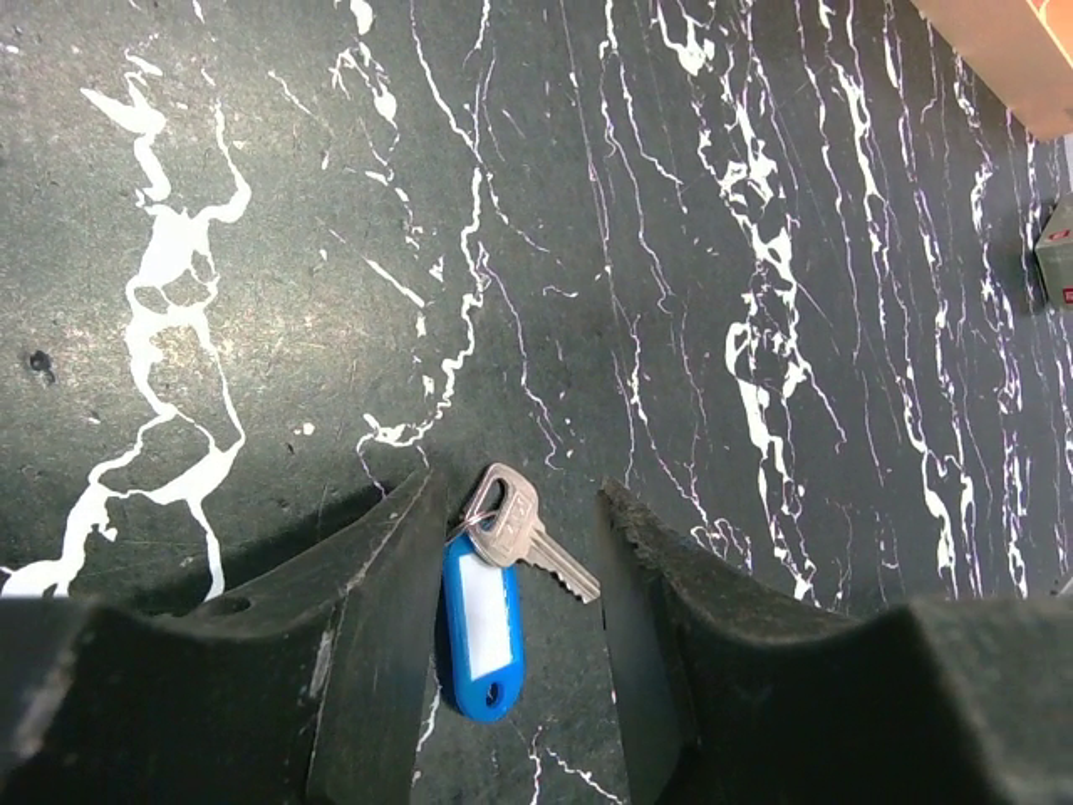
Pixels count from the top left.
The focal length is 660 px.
Prompt: Need to know how long the blue tag located at 482,599 is before moving on. Give it in mm. A rough figure will do. Reply in plain English.
Response: Roughly 40 mm.

